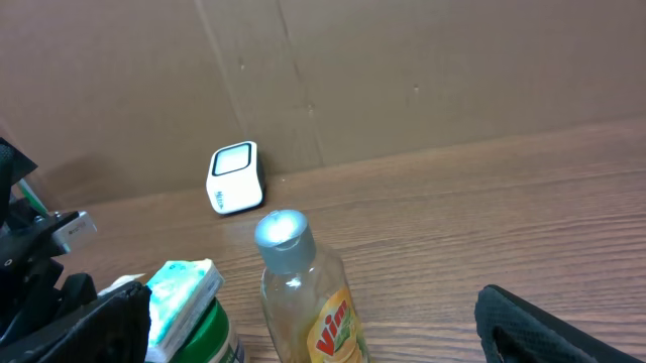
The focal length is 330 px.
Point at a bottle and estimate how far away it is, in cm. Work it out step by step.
Pixel: (308, 307)
Edges: (263, 304), (345, 279)
Span in the image = sqrt((345 - 263)^2 + (304 - 279)^2) = 86 px
True span: about 5.1 cm
Distance = focal length * true span / span in the image = 330 * 5.1 / 86 = 19.6 cm
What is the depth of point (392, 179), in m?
0.54
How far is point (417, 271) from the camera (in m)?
0.34
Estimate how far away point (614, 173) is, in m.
0.40
